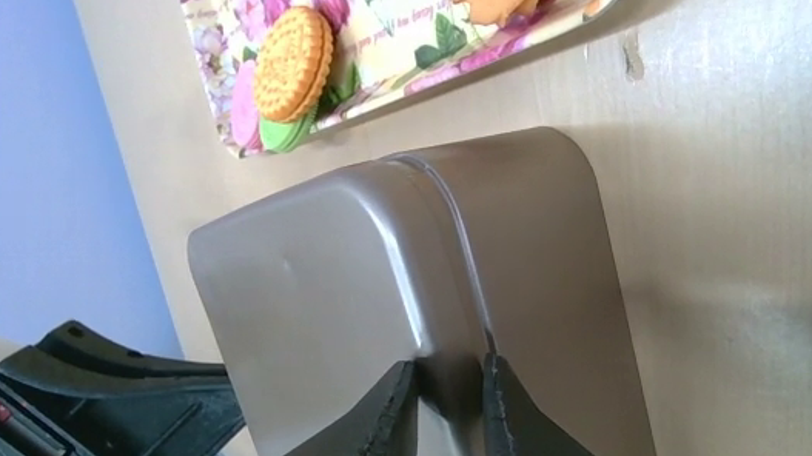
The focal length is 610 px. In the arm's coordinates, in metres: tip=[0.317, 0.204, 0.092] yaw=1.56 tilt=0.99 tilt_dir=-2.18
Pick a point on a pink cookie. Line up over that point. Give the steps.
Pink cookie: at (242, 105)
Where the gripper would land: (538, 338)
Gap right in the picture ≈ -0.231 m
Gap up in the picture ≈ 0.048 m
Picture right, in the arm's axes = (cos(yaw), sin(yaw)) = (cos(1.56), sin(1.56)) = (0.011, 1.000)
Picture up, in the arm's axes = (-sin(yaw), cos(yaw)) = (-1.000, 0.011)
Move = gap right * picture right + gap up * picture up = -0.231 * (0.011, 1.000) + 0.048 * (-1.000, 0.011) = (-0.051, -0.230) m
Goal = tip + move = (0.317, 0.204) + (-0.051, -0.230) = (0.266, -0.026) m
Length of the move = sqrt((-0.051)^2 + (-0.230)^2) = 0.236 m
Lined up before moving (within 0.02 m)? 0.236 >= 0.02, so no
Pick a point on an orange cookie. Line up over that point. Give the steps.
Orange cookie: at (296, 50)
Where the gripper would land: (538, 338)
Gap right in the picture ≈ -0.143 m
Gap up in the picture ≈ 0.074 m
Picture right, in the arm's axes = (cos(yaw), sin(yaw)) = (cos(1.56), sin(1.56)) = (0.011, 1.000)
Picture up, in the arm's axes = (-sin(yaw), cos(yaw)) = (-1.000, 0.011)
Move = gap right * picture right + gap up * picture up = -0.143 * (0.011, 1.000) + 0.074 * (-1.000, 0.011) = (-0.076, -0.142) m
Goal = tip + move = (0.317, 0.204) + (-0.076, -0.142) = (0.241, 0.062) m
Length of the move = sqrt((-0.076)^2 + (-0.142)^2) = 0.161 m
Lined up before moving (within 0.02 m)? 0.161 >= 0.02, so no
